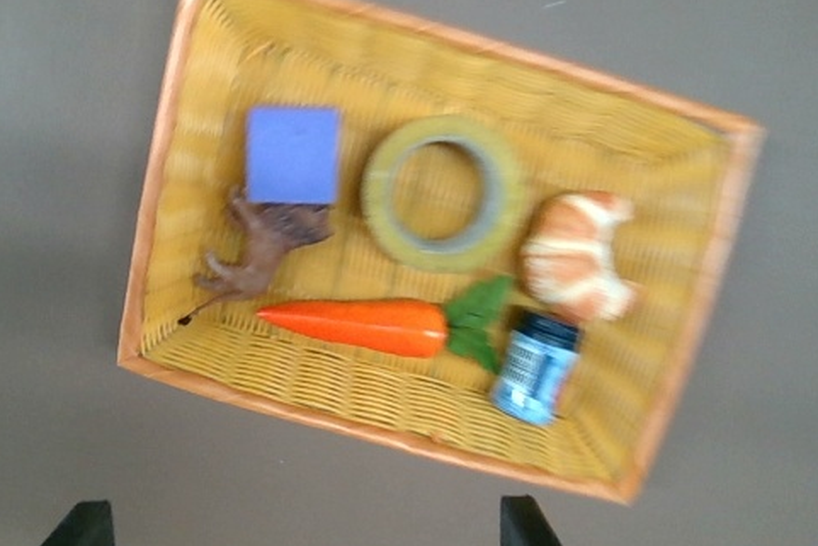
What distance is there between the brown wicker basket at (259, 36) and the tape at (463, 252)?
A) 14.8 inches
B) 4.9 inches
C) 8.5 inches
C
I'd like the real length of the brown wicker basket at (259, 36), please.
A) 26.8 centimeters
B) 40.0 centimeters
B
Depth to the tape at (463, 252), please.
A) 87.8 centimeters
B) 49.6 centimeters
B
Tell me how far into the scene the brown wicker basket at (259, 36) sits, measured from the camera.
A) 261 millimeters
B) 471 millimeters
B
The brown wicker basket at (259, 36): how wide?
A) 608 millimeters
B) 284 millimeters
B
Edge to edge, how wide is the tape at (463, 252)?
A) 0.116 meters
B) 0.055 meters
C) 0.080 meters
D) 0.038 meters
A
